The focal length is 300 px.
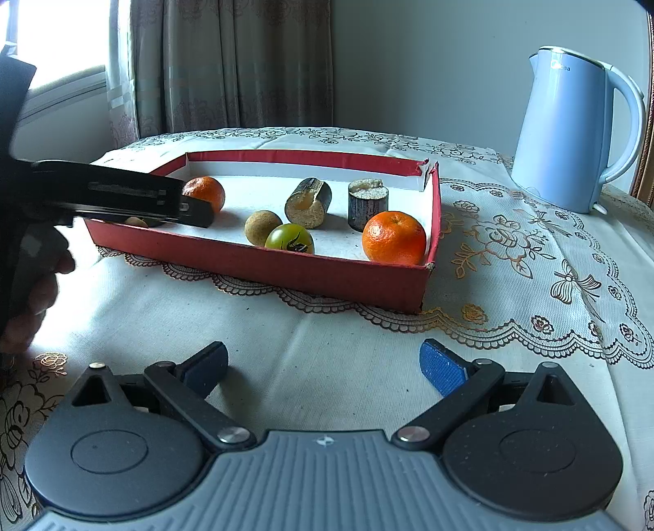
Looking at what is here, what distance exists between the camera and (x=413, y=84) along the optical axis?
3.124ft

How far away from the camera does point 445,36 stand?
77.3 centimetres

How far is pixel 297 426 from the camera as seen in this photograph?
0.407 ft

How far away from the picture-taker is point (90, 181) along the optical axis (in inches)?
4.43

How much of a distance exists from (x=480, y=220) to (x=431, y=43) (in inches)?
38.06

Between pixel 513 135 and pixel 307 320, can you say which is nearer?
pixel 307 320

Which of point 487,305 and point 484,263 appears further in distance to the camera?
point 484,263

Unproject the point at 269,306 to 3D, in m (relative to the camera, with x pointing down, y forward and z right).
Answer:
(0.021, 0.186, -0.033)

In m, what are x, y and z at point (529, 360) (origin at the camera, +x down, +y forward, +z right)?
(0.052, 0.144, 0.120)

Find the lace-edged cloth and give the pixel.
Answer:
(511, 261)

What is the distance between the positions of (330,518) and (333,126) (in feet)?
4.650

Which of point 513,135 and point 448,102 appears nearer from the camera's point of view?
point 513,135

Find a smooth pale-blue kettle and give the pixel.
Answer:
[572, 134]

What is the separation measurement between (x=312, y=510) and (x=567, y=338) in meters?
0.200

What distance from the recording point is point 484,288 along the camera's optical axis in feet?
0.644

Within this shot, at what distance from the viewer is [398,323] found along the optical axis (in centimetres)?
17.4

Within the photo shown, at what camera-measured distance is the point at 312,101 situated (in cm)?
117.4

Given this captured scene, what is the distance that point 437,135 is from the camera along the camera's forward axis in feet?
3.295

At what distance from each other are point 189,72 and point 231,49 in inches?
6.57
